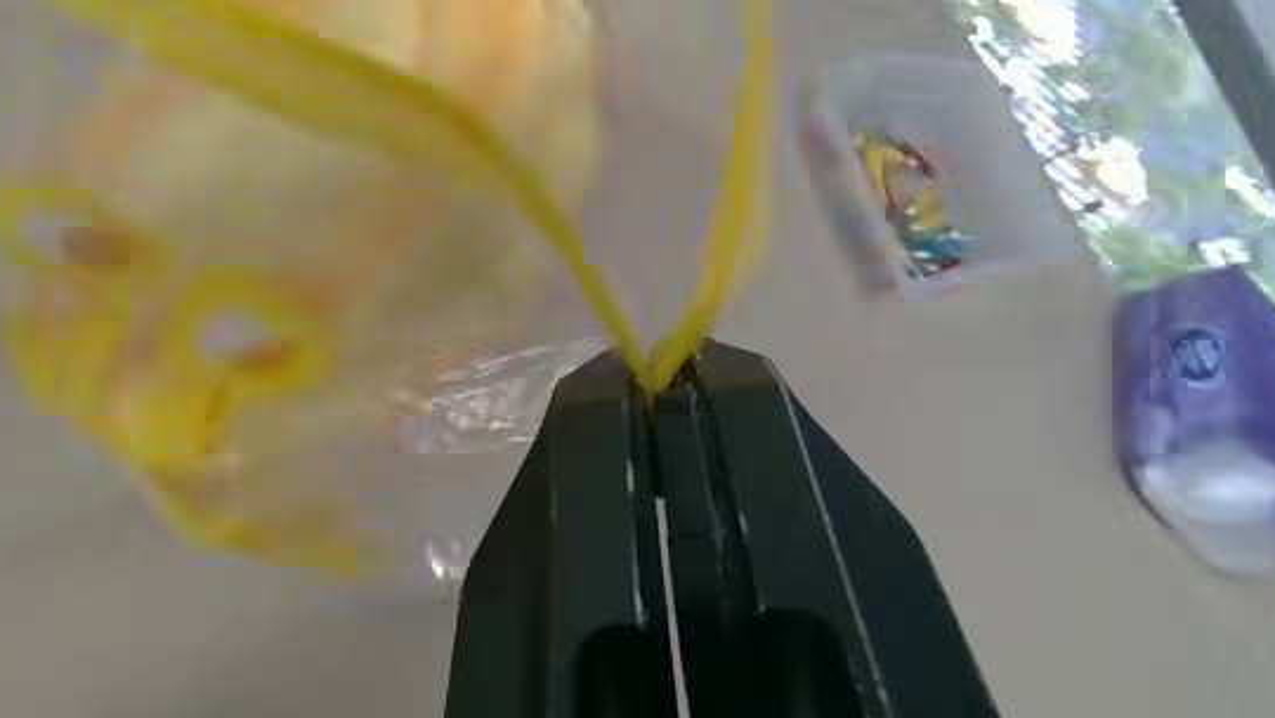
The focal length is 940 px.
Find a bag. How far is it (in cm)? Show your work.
Location: (1226, 414)
Opposite edges: (1221, 270), (1231, 570)
Apparent size = √((1231 - 1221)² + (570 - 270)²) = 300 px
Physical size ≈ 13.9 cm
Depth = focal length × physical size / apparent size = 940 × 13.9 / 300 = 43.6 cm
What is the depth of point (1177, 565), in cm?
43.0
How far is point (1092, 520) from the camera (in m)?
0.40
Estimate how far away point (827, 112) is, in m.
0.38
